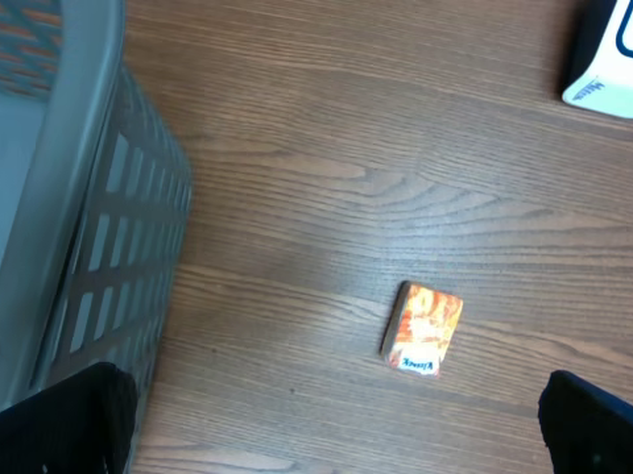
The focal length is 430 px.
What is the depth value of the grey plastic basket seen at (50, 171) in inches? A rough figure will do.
5 in from the camera.
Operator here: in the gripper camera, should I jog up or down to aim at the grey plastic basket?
Shift up.
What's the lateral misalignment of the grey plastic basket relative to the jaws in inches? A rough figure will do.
Approximately 3 in left.
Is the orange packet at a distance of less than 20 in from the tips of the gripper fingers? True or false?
True
